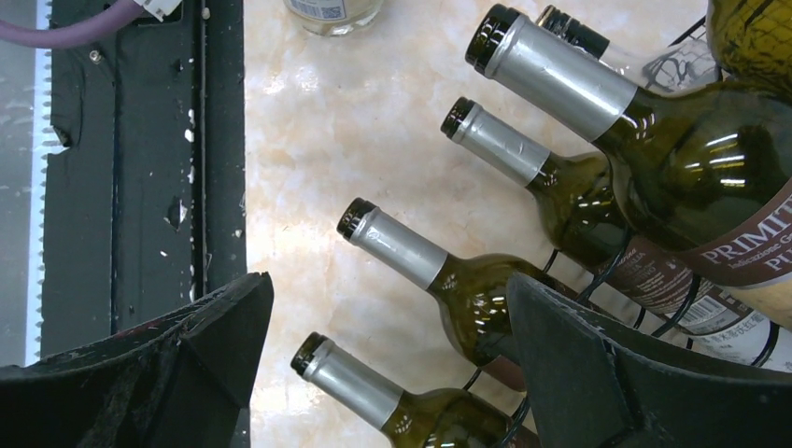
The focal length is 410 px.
1. In 3D, how far are the fingertips from the dark green wine bottle @ x=463, y=282? In cm, please. Tell me briefly.
10.7 cm, roughly.
